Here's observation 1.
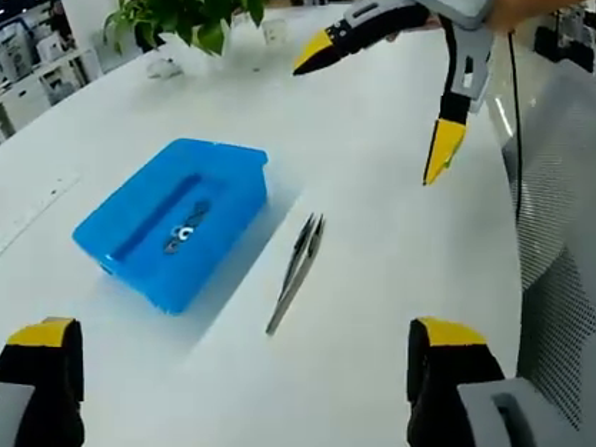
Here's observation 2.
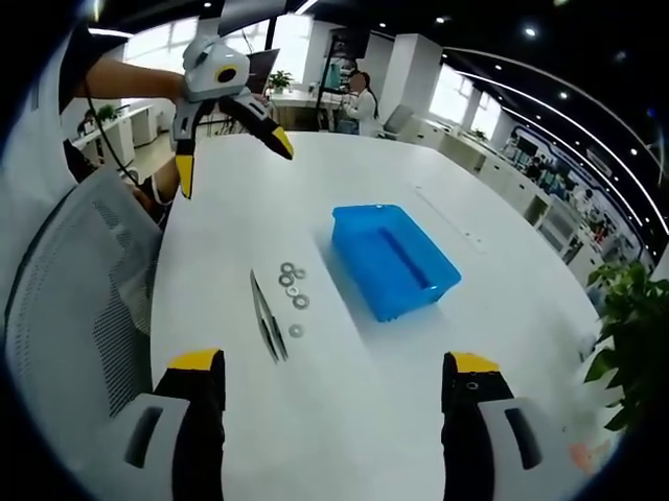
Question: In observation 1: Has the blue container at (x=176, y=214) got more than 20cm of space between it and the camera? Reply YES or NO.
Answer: YES

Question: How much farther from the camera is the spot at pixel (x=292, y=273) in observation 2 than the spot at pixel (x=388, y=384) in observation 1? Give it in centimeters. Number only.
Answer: 9.9

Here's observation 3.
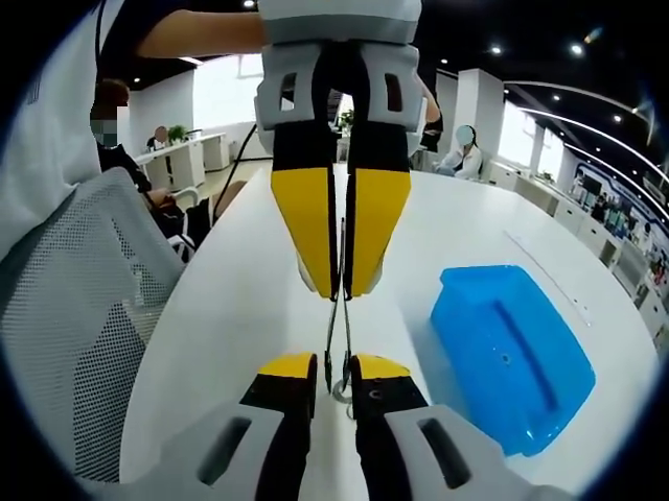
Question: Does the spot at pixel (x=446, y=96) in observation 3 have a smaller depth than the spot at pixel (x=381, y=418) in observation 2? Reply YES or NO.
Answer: NO

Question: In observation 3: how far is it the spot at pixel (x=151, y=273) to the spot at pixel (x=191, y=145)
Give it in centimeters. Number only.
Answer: 335.1

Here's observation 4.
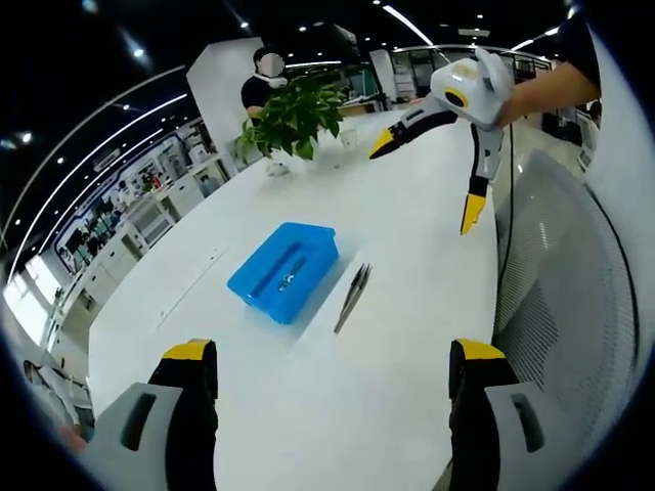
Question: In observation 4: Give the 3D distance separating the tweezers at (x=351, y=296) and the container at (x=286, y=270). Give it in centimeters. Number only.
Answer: 13.7

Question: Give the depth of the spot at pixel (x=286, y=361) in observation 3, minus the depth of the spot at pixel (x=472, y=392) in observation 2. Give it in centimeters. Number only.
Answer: 2.6

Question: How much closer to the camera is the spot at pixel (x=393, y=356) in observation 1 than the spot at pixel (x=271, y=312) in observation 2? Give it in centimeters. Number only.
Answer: 4.2

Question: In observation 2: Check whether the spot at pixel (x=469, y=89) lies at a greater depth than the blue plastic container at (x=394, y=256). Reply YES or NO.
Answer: YES

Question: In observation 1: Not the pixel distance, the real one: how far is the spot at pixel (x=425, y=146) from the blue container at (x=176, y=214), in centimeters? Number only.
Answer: 30.7

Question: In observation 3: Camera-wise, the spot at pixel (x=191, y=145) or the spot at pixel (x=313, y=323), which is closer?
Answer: spot at pixel (x=313, y=323)

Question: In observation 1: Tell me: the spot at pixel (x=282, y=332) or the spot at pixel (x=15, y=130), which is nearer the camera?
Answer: spot at pixel (x=282, y=332)

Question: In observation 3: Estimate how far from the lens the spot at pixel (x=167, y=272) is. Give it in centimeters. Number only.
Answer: 20.7

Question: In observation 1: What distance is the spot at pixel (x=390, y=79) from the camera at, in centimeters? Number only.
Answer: 50.5

